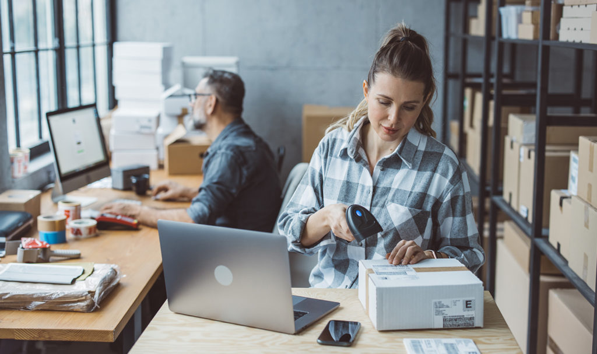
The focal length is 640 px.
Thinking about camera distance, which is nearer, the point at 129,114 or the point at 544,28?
the point at 544,28

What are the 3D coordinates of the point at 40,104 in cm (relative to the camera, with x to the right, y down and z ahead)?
(-149, -42, 368)

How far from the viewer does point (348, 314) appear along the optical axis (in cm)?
159

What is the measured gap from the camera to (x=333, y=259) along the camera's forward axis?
6.28 feet

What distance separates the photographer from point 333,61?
496 centimetres

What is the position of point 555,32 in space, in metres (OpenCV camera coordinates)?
(1.02, -0.57, 2.52)

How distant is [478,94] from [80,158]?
240 cm

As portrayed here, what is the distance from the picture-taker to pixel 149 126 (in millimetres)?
3895

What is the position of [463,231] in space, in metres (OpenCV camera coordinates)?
(0.47, 0.15, 1.81)

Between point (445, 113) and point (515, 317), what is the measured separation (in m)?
2.02

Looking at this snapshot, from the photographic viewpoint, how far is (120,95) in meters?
4.32

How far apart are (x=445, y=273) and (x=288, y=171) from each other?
144 inches

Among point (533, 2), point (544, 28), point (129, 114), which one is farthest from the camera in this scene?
point (129, 114)

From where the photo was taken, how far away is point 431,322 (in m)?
1.48

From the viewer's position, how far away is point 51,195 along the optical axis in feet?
10.6

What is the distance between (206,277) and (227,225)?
54.5 inches

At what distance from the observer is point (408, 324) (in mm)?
1479

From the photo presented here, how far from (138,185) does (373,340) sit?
85.6 inches

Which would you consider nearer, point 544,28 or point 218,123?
point 544,28

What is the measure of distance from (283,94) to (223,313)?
361 centimetres

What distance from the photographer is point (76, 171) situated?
297 centimetres

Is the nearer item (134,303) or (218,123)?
(134,303)

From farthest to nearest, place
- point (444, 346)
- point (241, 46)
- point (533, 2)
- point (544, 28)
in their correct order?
point (241, 46)
point (533, 2)
point (544, 28)
point (444, 346)
